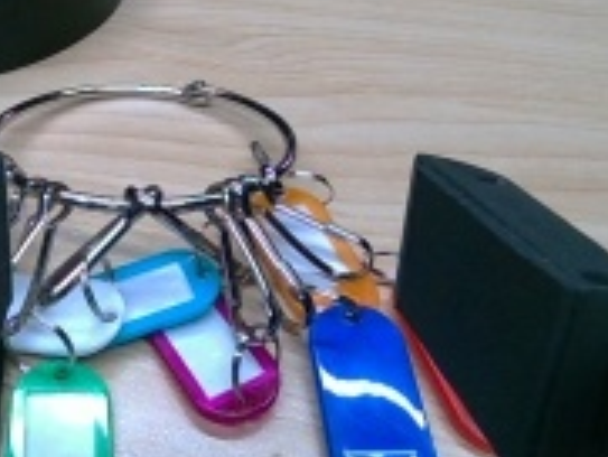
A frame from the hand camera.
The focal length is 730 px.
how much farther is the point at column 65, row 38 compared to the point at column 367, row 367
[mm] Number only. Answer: 80
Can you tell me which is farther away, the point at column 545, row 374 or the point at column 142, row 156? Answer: point at column 142, row 156
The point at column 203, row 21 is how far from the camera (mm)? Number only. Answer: 276
